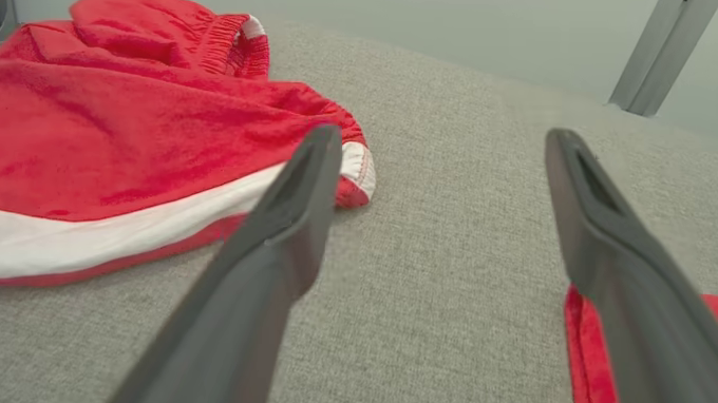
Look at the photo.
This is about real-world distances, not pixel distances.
As the crow flies, pixel (43, 59) to pixel (468, 154) is 230 mm.
As the crow flies, pixel (609, 271) to pixel (370, 60) is 349 mm.
As the crow flies, pixel (21, 116) to pixel (531, 277) is 246 mm.
Along the camera's viewing axis, pixel (370, 60) is 400 mm out.
The depth of pixel (531, 277) exceeds that of pixel (553, 388) by 37 mm.
The depth of pixel (43, 59) is 255 mm.
